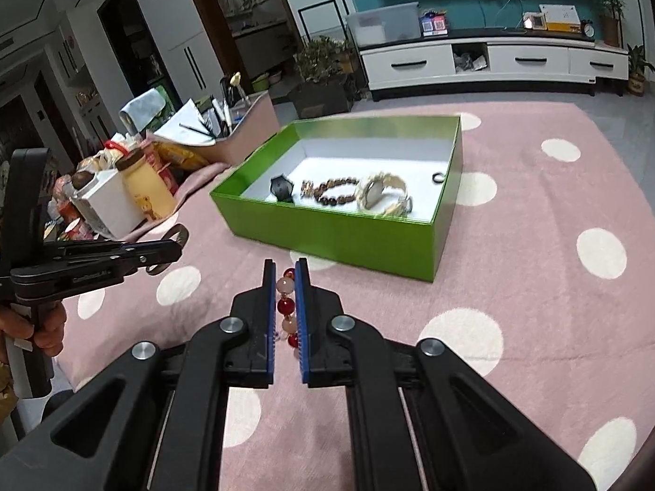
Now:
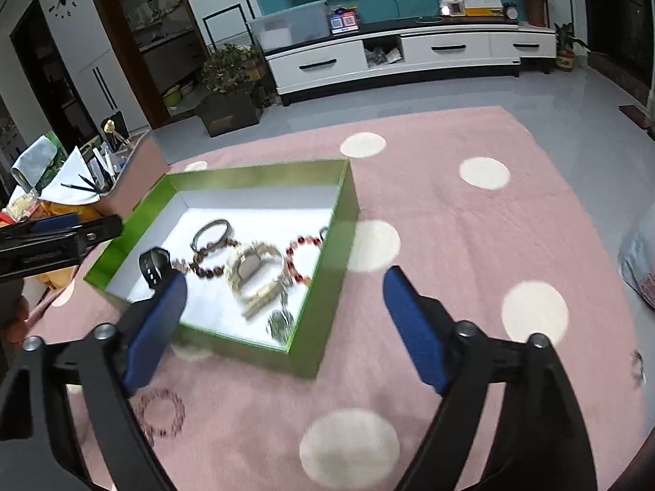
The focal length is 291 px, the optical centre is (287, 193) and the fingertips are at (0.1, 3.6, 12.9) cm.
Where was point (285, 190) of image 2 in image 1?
[402, 142]
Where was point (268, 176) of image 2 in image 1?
[385, 130]
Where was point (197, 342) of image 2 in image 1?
[321, 254]
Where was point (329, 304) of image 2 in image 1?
[446, 225]
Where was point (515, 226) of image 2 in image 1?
[585, 188]
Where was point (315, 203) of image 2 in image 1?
[426, 155]
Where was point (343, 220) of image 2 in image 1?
[453, 168]
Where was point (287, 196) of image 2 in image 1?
[403, 147]
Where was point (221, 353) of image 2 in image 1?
[343, 263]
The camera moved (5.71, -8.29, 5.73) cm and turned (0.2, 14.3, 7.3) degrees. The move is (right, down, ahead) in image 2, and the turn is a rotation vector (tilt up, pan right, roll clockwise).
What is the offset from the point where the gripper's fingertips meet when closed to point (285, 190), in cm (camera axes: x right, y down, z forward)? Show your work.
Same point in image 1: (402, 142)
Lens distortion: too large to triangulate
Depth ≈ 35.1 cm
Right of the camera = (x - centre x) * depth / focal length = (285 - 287) * 35.1 / 291 = -0.2 cm
Down from the camera = (y - centre y) * depth / focal length = (190 - 193) * 35.1 / 291 = -0.4 cm
From the fingertips = (right, down, depth) - fingertips = (-0.2, -0.4, 35.1) - (0.1, 3.6, 12.9) = (-0.3, -4.0, 22.2) cm
Between the fingers? no
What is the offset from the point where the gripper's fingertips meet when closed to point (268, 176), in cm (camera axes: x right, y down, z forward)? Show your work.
Same point in image 1: (385, 130)
Lens distortion: too large to triangulate
Depth ≈ 34.5 cm
Right of the camera = (x - centre x) * depth / focal length = (268 - 287) * 34.5 / 291 = -2.3 cm
Down from the camera = (y - centre y) * depth / focal length = (176 - 193) * 34.5 / 291 = -2.0 cm
From the fingertips = (right, down, depth) - fingertips = (-2.3, -2.0, 34.5) - (0.1, 3.6, 12.9) = (-2.4, -5.6, 21.6) cm
Between the fingers? no
